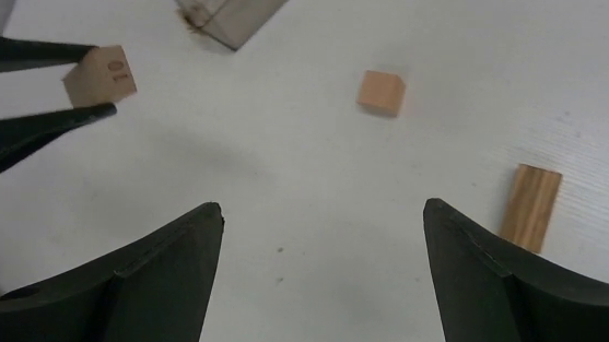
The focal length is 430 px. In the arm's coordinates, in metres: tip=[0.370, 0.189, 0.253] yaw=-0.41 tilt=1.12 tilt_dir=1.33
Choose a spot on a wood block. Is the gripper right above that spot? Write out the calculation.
Wood block: pixel (536, 186)
Where the gripper would land: (427, 231)
Gap right in the image ~ 0.083 m
Gap up in the image ~ 0.029 m
Image right, in the arm's axes = (cos(yaw), sin(yaw)) = (cos(-0.41), sin(-0.41)) = (0.917, -0.399)
Image up, in the arm's axes = (-sin(yaw), cos(yaw)) = (0.399, 0.917)
Move = gap right * image right + gap up * image up = 0.083 * (0.917, -0.399) + 0.029 * (0.399, 0.917) = (0.088, -0.007) m
Goal = tip + move = (0.370, 0.189) + (0.088, -0.007) = (0.458, 0.182) m
Distance to move = sqrt(0.088**2 + (-0.007)**2) = 0.088 m
Lined up (within 0.02 m)? 0.088 >= 0.02, so no
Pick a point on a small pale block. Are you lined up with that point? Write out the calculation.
Small pale block: pixel (383, 90)
Where the gripper would land: (427, 231)
Gap right in the image ~ -0.025 m
Gap up in the image ~ 0.116 m
Image right, in the arm's axes = (cos(yaw), sin(yaw)) = (cos(-0.41), sin(-0.41)) = (0.917, -0.399)
Image up, in the arm's axes = (-sin(yaw), cos(yaw)) = (0.399, 0.917)
Move = gap right * image right + gap up * image up = -0.025 * (0.917, -0.399) + 0.116 * (0.399, 0.917) = (0.023, 0.116) m
Goal = tip + move = (0.370, 0.189) + (0.023, 0.116) = (0.393, 0.305) m
Distance to move = sqrt(0.023**2 + 0.116**2) = 0.118 m
Lined up (within 0.02 m)? 0.118 >= 0.02, so no
